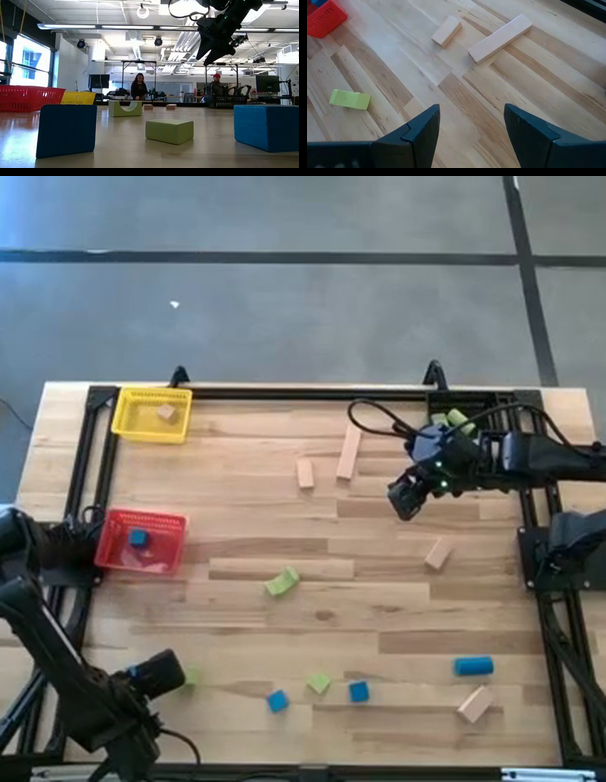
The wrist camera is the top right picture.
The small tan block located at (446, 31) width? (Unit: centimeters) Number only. 3.3
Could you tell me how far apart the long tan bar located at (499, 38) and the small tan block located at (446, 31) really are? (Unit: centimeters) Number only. 10.2
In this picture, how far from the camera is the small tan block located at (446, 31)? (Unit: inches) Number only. 11.5
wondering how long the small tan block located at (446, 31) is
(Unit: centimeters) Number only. 6.0
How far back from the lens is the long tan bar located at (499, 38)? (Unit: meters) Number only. 0.270
